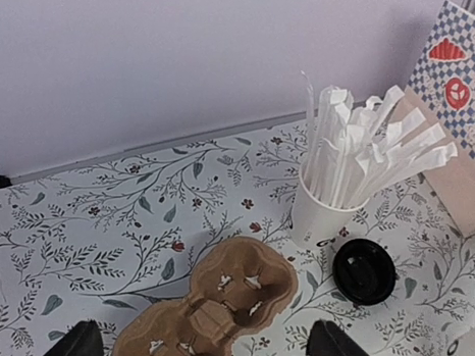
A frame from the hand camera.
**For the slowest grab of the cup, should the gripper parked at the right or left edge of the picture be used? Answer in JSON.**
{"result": "left"}

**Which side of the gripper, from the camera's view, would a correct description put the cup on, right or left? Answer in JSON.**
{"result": "right"}

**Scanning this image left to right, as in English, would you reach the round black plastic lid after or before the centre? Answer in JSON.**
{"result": "after"}

